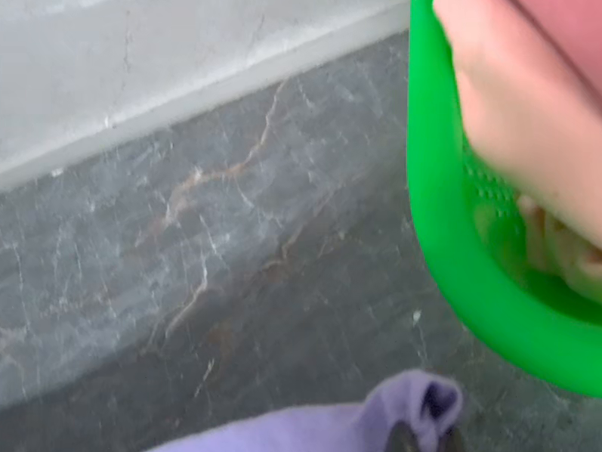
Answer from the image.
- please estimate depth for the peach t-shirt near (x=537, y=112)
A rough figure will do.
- I'd estimate 15 centimetres.
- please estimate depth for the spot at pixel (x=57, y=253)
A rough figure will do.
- I'd estimate 36 centimetres.
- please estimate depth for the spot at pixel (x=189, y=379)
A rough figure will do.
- I'd estimate 29 centimetres.
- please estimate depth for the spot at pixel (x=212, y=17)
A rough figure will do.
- I'd estimate 32 centimetres.
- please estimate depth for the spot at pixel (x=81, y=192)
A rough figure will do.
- I'd estimate 37 centimetres.
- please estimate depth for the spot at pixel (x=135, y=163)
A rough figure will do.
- I'd estimate 36 centimetres.
